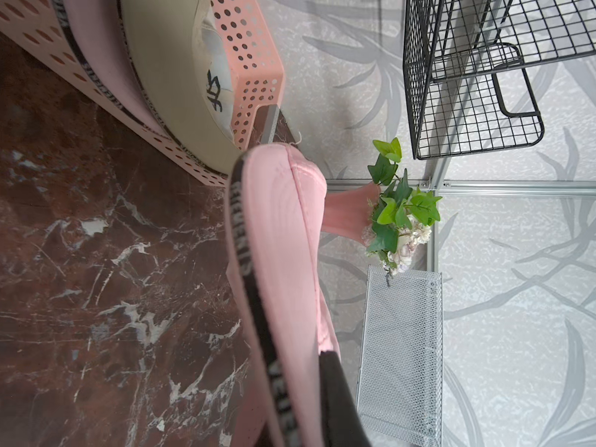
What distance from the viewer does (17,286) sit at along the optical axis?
19.9cm

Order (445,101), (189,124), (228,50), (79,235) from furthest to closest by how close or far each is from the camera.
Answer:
(445,101) → (228,50) → (79,235) → (189,124)

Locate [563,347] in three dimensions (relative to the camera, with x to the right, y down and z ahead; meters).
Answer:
(0.640, 0.280, 0.566)

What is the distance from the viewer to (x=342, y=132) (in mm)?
668

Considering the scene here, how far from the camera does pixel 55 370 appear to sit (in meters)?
0.223

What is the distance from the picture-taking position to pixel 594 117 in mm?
481

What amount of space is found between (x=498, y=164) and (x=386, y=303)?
47.3 centimetres

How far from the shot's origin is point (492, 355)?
0.604m

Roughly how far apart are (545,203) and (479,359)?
18.04 inches

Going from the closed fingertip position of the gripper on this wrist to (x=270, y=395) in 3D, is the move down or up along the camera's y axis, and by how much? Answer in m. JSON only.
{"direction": "up", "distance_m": 0.016}

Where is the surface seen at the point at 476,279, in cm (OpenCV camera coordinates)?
(49.8, 14.6, 66.9)

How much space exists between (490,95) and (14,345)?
74.0cm

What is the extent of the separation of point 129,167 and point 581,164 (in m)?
0.955

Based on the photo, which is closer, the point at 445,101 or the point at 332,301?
the point at 445,101

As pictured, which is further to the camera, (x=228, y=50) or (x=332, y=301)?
(x=332, y=301)

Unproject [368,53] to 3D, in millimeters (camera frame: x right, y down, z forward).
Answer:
(134, -300, 464)

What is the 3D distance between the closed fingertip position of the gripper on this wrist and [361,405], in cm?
67.9

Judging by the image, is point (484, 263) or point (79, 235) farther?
point (484, 263)

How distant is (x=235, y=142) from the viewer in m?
0.384

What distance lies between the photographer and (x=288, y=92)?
1.905ft

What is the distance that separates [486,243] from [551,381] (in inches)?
12.94

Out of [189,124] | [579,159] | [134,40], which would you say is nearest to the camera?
[134,40]

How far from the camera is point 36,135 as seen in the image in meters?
0.203

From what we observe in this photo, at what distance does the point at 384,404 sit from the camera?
0.622 m

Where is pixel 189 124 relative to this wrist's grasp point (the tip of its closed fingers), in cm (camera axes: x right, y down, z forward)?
(-9.0, -12.2, 10.5)

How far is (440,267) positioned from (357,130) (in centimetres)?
43.7

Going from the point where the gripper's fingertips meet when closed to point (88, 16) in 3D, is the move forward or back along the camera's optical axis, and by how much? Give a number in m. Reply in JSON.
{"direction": "forward", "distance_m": 0.037}
